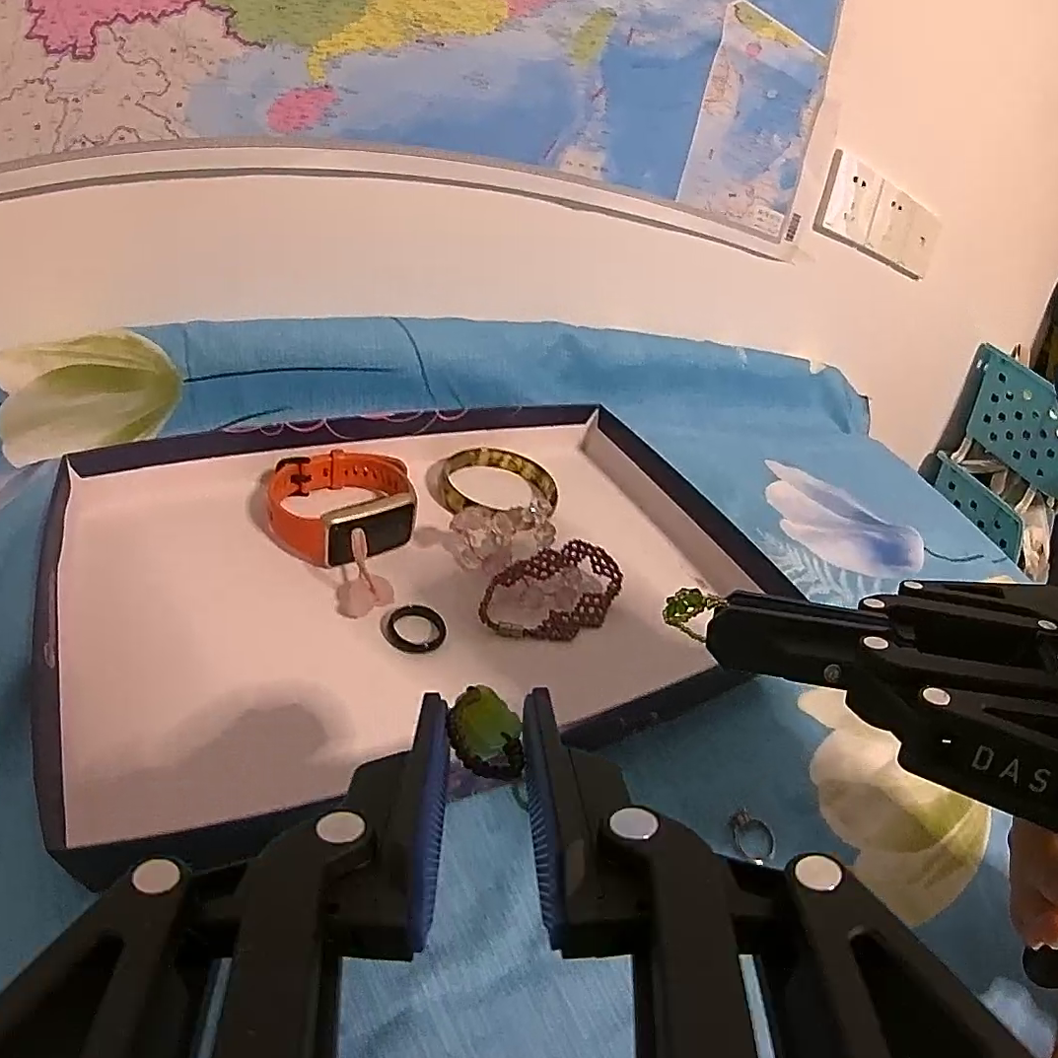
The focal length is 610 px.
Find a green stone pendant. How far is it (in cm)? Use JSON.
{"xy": [484, 721], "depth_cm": 12.3}
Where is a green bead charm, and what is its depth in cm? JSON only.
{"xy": [684, 603], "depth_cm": 17.4}
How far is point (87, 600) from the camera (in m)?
0.199
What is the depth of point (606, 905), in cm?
6.8
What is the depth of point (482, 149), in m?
0.316
